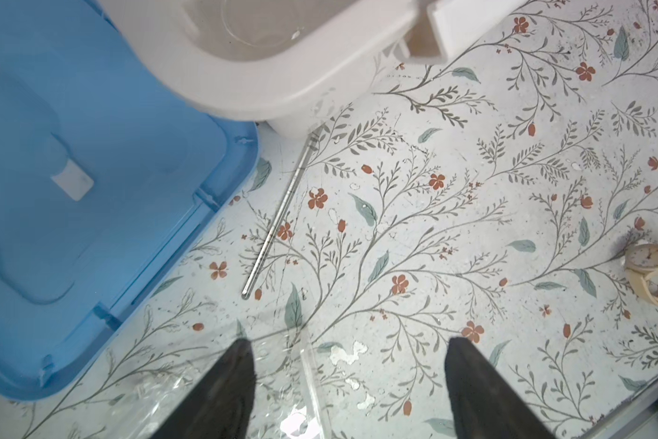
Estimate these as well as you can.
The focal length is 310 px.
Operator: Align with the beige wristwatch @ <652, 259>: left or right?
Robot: That's right.
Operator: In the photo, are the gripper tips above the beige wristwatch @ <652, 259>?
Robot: No.
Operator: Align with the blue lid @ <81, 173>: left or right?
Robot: That's left.
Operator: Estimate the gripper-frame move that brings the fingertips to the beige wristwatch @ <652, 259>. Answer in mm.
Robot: You'd move 256 mm to the right, 91 mm down and 144 mm forward.
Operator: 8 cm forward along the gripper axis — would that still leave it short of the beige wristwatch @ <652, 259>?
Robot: yes
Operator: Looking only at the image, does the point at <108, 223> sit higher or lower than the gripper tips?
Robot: The point at <108, 223> is higher in the image.
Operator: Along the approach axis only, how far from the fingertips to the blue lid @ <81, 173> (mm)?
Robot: Still 155 mm.
